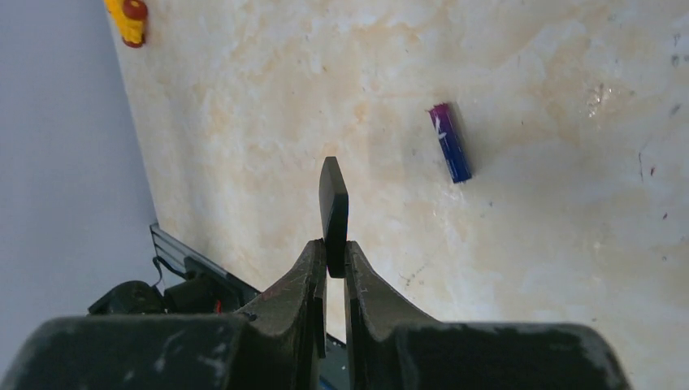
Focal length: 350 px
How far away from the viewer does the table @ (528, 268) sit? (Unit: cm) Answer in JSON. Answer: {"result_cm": 18.3}
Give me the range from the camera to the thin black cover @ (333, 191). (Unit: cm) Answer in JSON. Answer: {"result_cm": 13.6}
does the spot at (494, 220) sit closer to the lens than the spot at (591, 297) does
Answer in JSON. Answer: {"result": false}
